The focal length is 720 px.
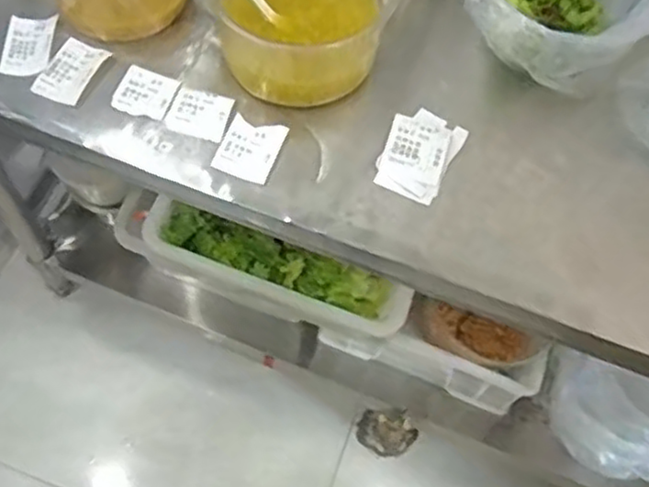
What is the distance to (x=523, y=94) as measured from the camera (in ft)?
2.504

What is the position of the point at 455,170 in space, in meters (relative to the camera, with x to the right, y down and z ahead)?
(0.121, -0.069, 0.690)

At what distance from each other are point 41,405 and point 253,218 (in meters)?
0.883

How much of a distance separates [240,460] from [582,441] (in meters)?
0.583

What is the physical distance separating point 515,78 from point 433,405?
56.9cm

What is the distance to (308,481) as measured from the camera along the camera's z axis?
4.216 feet

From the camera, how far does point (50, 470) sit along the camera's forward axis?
129.4 centimetres

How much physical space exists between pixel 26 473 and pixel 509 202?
105.5cm

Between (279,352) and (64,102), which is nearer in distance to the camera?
(64,102)

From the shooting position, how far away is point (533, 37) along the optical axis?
2.180 feet

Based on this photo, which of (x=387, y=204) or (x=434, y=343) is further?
(x=434, y=343)

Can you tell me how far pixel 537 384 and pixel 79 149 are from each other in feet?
2.494

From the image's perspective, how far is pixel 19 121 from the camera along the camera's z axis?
2.261 ft

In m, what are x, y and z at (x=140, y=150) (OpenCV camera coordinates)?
(-0.178, -0.089, 0.677)

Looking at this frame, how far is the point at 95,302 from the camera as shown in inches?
54.72

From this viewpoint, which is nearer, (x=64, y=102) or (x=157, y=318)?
(x=64, y=102)

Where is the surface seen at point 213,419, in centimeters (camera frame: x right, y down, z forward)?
(-20.8, 32.7, 131.3)

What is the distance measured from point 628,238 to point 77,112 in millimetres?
536

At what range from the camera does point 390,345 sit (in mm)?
1157

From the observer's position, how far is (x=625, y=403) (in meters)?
1.018

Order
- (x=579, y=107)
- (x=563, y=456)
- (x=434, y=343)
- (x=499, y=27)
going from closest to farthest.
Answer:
(x=499, y=27) < (x=579, y=107) < (x=434, y=343) < (x=563, y=456)

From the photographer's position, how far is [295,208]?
65.4 centimetres

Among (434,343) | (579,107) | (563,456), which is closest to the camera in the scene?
(579,107)
